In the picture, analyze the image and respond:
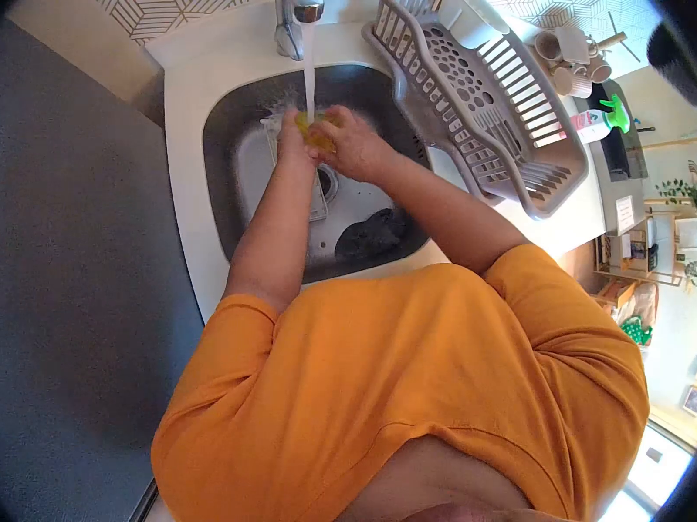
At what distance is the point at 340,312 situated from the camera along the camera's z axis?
23.0 centimetres

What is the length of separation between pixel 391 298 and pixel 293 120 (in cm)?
34.0

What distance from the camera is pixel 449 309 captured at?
0.215 metres

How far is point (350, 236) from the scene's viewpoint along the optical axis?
605 millimetres

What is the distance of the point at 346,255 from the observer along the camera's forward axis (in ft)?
2.024

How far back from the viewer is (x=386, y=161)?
0.344m

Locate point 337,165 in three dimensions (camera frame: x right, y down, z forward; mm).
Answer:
(-15, -137, 366)

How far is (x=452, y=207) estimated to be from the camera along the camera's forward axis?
1.015ft

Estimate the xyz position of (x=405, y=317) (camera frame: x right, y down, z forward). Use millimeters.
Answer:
(48, 46, 216)

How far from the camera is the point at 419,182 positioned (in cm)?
32.9

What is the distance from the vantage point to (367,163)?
1.143ft

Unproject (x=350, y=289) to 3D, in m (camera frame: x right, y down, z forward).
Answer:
(0.002, 0.027, 0.256)

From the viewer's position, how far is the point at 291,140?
0.389 metres
